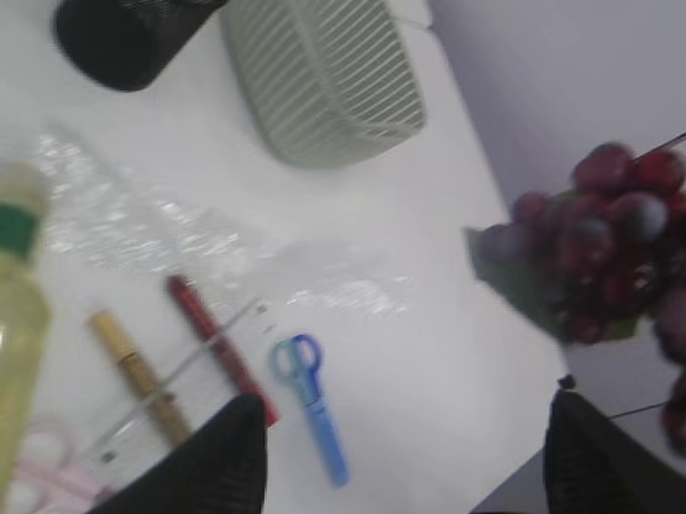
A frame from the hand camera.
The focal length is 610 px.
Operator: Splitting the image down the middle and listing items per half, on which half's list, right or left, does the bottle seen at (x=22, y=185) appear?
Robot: left
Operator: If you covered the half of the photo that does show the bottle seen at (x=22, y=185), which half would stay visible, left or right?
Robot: right
